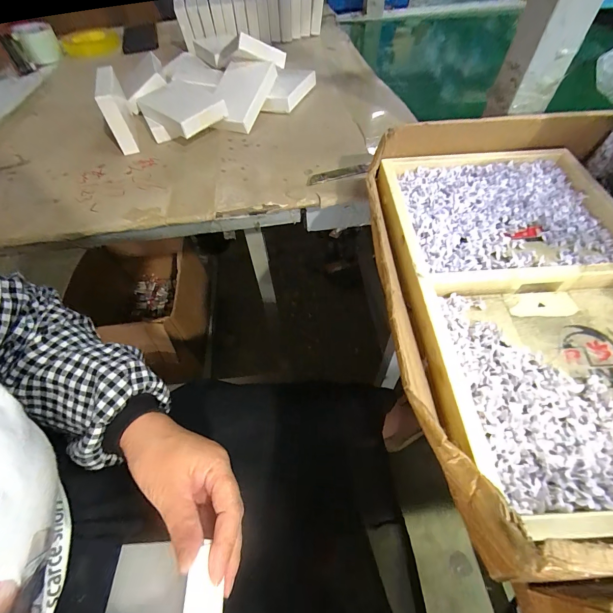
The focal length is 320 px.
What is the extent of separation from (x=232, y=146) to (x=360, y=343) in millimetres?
805

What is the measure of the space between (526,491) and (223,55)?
0.672 metres

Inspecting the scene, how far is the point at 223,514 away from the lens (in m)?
0.223

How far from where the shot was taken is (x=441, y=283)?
242 mm

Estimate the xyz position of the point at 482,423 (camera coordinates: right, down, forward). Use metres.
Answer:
(0.108, 0.072, 0.193)

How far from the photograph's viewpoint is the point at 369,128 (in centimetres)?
53.0

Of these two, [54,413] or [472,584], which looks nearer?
[54,413]

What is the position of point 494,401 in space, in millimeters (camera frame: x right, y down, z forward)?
(117, 60, 197)

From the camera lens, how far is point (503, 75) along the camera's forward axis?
30.9cm

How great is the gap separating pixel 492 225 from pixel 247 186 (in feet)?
0.873

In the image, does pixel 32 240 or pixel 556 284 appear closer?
pixel 556 284

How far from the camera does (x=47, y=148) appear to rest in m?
0.462

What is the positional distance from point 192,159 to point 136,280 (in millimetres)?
841

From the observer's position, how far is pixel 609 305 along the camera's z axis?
0.244 m

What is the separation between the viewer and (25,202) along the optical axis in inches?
15.13

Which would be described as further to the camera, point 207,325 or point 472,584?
point 207,325

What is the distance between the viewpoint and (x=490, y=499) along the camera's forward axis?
154mm

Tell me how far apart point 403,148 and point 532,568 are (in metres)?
0.329

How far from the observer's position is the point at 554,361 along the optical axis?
8.63 inches

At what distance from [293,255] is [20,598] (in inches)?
47.79

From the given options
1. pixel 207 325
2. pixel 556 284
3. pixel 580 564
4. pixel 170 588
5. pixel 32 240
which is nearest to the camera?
pixel 580 564

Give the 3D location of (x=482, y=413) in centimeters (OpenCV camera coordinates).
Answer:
(10.9, 6.6, 19.4)

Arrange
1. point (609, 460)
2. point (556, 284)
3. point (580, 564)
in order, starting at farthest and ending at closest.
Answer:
point (556, 284), point (609, 460), point (580, 564)
